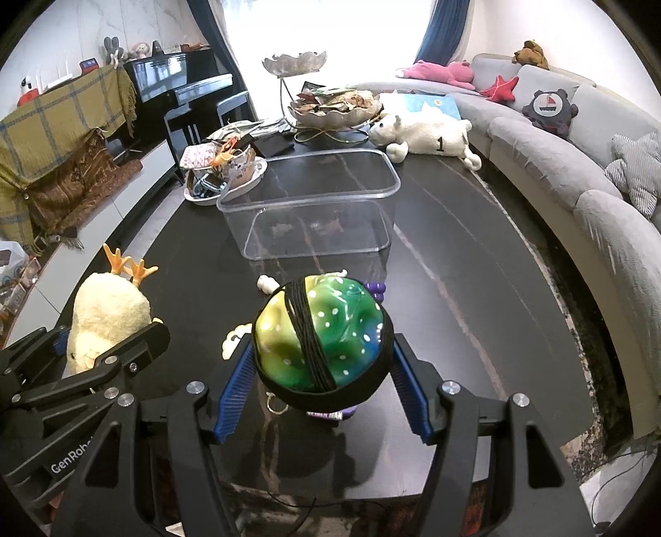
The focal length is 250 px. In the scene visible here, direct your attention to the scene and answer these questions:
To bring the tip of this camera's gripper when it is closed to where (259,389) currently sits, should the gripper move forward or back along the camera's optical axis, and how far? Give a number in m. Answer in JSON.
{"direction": "forward", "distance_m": 0.103}

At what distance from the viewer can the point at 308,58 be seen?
0.499 meters

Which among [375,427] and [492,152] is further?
[492,152]

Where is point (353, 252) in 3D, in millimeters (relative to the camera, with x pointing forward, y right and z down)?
(350, 42, -23)

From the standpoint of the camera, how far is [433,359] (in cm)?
23.2

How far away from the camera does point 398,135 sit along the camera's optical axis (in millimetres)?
548

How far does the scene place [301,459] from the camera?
0.591 ft

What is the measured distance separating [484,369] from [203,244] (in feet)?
1.485

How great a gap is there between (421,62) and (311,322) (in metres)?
2.725

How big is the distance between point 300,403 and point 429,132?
2.109ft

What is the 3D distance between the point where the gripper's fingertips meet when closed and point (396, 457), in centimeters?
15.0

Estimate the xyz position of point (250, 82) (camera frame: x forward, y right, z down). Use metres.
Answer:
(2.100, -0.781, -2.004)

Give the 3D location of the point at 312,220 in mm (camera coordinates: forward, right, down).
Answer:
(307, -13, -60)

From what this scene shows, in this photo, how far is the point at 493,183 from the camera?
46.49 inches

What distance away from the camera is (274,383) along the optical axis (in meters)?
0.086

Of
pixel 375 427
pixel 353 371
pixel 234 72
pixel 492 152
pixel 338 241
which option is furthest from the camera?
pixel 234 72

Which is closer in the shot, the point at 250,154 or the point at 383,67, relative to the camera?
the point at 250,154

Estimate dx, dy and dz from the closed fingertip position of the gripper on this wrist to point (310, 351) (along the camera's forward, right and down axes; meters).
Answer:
(-0.045, -0.006, -0.008)

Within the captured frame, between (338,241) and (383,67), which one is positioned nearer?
(338,241)

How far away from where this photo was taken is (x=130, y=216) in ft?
3.769

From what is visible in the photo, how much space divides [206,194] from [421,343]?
0.490m

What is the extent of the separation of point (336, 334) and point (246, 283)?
0.890 feet

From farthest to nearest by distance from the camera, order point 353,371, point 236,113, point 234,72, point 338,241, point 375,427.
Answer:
1. point 236,113
2. point 234,72
3. point 338,241
4. point 375,427
5. point 353,371

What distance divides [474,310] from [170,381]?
37.4 cm

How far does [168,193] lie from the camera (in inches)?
63.23

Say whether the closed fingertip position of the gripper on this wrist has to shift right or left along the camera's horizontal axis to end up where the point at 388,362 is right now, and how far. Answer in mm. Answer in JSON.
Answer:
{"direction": "right", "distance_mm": 25}

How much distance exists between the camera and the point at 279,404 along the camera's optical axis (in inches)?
8.66
